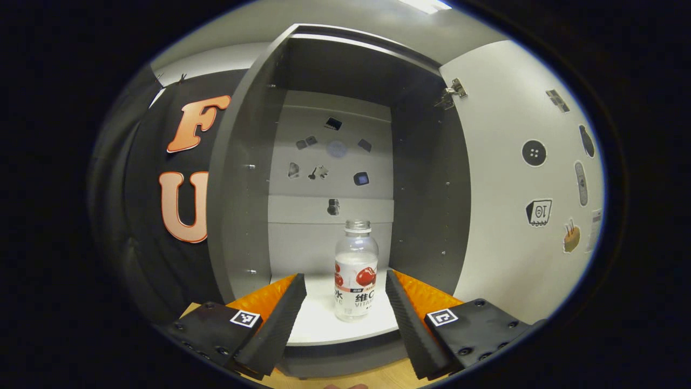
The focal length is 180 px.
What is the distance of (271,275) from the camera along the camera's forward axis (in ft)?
1.281

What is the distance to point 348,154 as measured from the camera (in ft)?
1.613

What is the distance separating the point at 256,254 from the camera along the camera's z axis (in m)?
0.252

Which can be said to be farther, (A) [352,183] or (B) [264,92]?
(A) [352,183]

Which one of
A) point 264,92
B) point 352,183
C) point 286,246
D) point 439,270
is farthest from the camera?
point 352,183

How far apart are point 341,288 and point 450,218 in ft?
0.838

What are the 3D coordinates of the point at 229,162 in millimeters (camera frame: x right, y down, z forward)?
(-113, -37, 134)

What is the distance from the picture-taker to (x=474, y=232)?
24.1 cm

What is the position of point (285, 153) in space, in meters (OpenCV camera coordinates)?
(-0.170, -0.134, 0.433)

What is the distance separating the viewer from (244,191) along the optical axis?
0.195 metres

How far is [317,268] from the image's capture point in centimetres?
44.2

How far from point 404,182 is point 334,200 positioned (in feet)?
0.660

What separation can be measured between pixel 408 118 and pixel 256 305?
0.569 meters

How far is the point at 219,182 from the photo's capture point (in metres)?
0.120

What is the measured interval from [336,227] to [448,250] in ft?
0.948

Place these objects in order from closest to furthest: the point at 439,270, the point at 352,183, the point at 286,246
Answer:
the point at 439,270 < the point at 286,246 < the point at 352,183

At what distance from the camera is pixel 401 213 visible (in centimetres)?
47.3

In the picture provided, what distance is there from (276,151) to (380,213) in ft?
1.161

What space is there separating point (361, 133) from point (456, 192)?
1.138 ft

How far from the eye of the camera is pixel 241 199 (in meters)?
0.186

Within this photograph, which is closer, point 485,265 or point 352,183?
point 485,265

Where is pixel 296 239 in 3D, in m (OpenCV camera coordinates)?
(-0.135, 0.124, 0.426)

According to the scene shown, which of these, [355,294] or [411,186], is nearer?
[355,294]
